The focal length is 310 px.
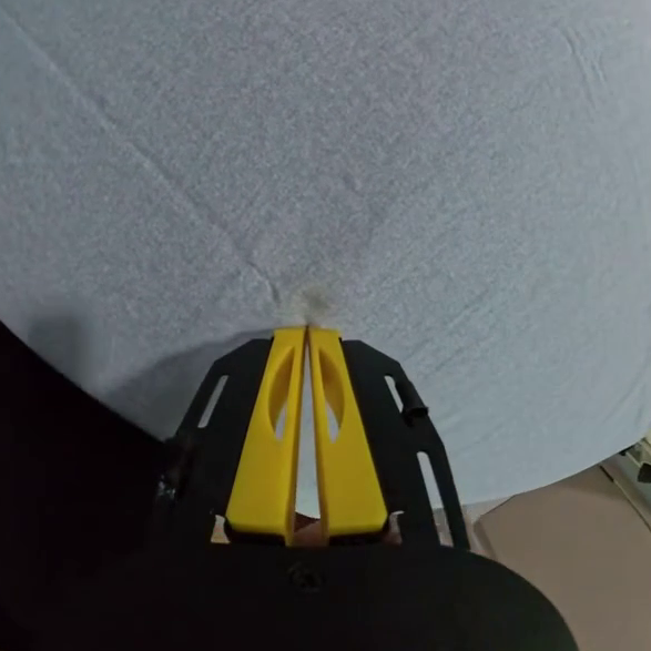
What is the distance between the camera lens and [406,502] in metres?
0.06

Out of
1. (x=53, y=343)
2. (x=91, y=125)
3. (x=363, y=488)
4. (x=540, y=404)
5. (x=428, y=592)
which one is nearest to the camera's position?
(x=428, y=592)

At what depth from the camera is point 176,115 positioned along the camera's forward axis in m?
0.10

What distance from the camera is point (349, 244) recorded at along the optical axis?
13.1cm

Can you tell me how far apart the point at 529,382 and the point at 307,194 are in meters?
0.18

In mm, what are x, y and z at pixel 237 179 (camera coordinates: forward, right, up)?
(116, -35, 60)

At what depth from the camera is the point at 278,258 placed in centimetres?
13.1

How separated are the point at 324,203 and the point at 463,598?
0.13 metres

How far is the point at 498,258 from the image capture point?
0.14 meters

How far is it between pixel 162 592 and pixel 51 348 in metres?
0.17

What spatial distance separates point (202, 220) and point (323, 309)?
0.07 meters

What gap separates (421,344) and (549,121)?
13.7cm

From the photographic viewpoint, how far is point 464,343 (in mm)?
158

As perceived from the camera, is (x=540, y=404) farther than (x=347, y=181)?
Yes

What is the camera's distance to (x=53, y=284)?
12.1cm

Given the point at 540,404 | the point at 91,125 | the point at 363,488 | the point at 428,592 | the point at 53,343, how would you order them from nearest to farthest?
the point at 428,592 → the point at 363,488 → the point at 91,125 → the point at 53,343 → the point at 540,404

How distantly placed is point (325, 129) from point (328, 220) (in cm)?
3.8

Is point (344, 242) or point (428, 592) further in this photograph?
point (344, 242)

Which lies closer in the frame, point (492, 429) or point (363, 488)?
point (363, 488)

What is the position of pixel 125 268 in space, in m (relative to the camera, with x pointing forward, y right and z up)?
(0.124, -0.091, 0.027)

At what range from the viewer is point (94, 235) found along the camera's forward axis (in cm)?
11.6

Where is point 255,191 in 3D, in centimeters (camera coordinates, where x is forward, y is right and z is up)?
(11.8, -2.8, 5.5)

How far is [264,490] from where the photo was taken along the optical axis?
63 millimetres
